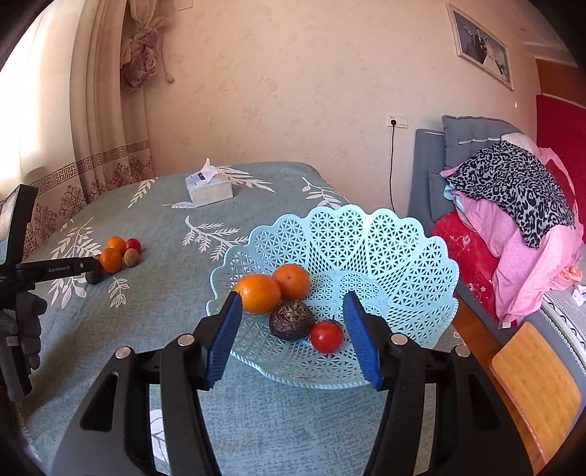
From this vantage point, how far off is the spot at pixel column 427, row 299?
162 millimetres

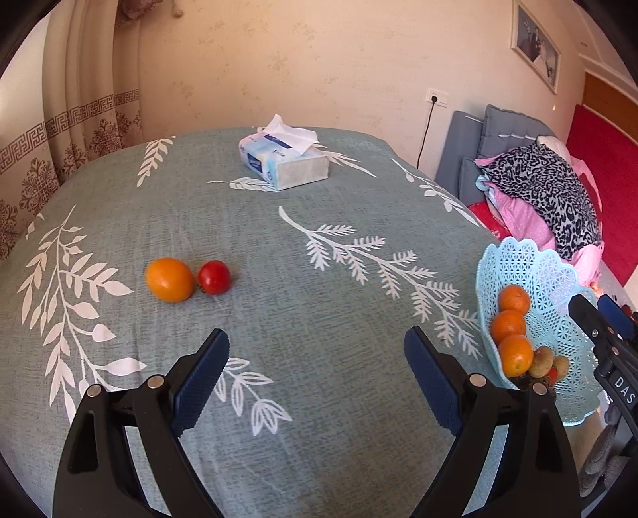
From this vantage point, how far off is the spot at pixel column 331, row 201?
321 millimetres

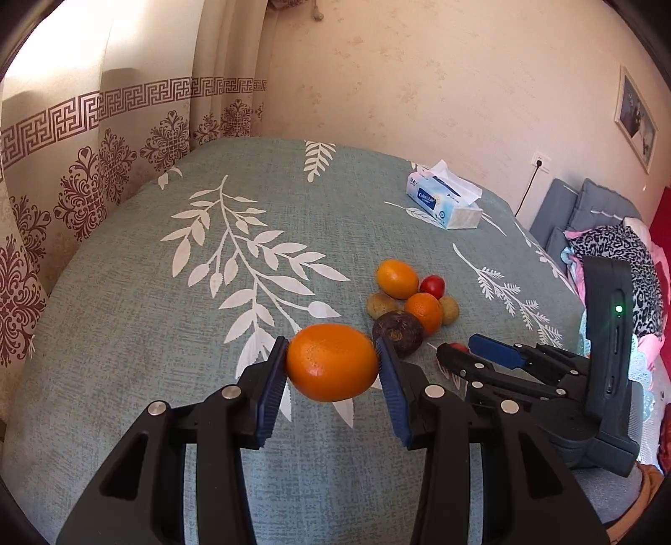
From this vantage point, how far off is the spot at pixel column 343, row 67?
834 millimetres

